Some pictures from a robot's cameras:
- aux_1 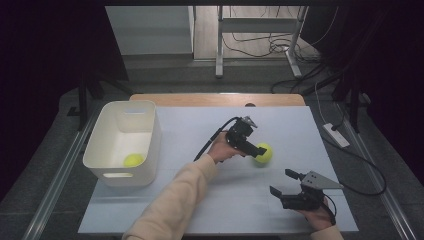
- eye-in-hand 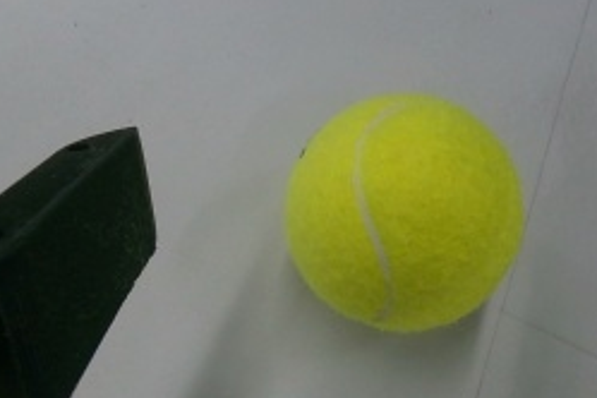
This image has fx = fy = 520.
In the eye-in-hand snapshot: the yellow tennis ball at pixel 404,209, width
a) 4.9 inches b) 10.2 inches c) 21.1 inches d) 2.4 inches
d

